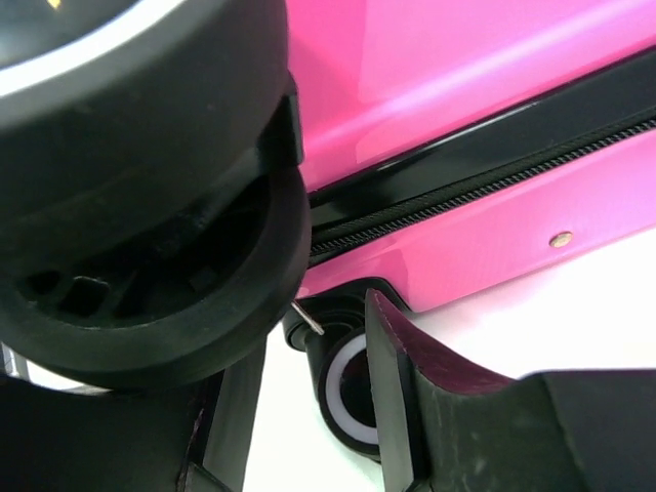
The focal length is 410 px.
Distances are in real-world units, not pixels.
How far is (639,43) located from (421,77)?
53mm

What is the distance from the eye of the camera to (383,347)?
10.7cm

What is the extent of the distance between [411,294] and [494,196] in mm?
65

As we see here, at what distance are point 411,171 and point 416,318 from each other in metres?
0.122

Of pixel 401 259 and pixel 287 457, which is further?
pixel 287 457

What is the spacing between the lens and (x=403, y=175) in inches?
4.08

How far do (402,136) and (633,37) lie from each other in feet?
0.195

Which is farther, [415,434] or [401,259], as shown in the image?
[401,259]

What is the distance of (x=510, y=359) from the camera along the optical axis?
0.183 m

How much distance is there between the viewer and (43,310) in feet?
0.216

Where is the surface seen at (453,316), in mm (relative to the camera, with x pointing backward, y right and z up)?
(-206, 63, -33)

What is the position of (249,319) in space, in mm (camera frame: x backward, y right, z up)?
(-64, -13, -11)

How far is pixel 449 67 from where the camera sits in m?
0.094

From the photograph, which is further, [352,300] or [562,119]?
[352,300]

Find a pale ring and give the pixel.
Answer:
(343, 390)

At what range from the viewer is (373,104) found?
0.096 meters

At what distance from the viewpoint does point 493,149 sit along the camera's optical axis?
103mm

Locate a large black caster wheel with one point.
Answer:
[145,185]

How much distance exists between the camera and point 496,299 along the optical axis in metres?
0.200
